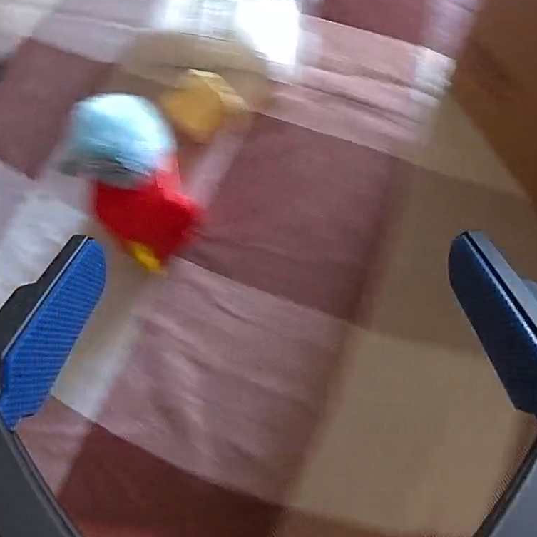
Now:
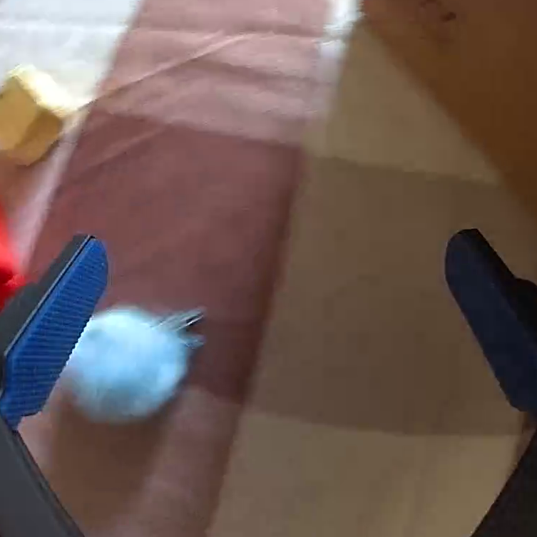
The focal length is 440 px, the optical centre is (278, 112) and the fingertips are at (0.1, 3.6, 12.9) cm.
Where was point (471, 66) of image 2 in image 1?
[519, 120]
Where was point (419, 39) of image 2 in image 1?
[486, 101]
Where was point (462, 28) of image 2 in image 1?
[518, 96]
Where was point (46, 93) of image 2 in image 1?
[225, 95]
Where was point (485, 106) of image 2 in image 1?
[524, 146]
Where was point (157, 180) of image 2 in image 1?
[307, 169]
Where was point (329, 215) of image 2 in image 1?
[424, 205]
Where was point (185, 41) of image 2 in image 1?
[319, 75]
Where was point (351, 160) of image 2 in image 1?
[440, 173]
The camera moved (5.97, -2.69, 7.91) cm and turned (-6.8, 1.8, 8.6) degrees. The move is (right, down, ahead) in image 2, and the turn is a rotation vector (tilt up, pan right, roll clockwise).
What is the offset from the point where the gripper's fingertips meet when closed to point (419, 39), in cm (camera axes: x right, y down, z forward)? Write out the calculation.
In image 1: (486, 101)
Lens distortion: too large to triangulate
Depth ≈ 17.0 cm
Right of the camera ≈ 5.7 cm
Down from the camera ≈ -2.9 cm
From the fingertips = (right, down, depth) − fingertips = (5.7, -2.9, 17.0) − (0.1, 3.6, 12.9) = (5.6, -6.5, 4.1) cm
Between the fingers? no
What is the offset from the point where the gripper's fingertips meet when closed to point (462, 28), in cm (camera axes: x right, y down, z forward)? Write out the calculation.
In image 1: (518, 96)
Lens distortion: too large to triangulate
Depth ≈ 14.2 cm
Right of the camera ≈ 6.4 cm
Down from the camera ≈ -2.9 cm
From the fingertips = (right, down, depth) − fingertips = (6.4, -2.9, 14.2) − (0.1, 3.6, 12.9) = (6.3, -6.5, 1.3) cm
Between the fingers? no
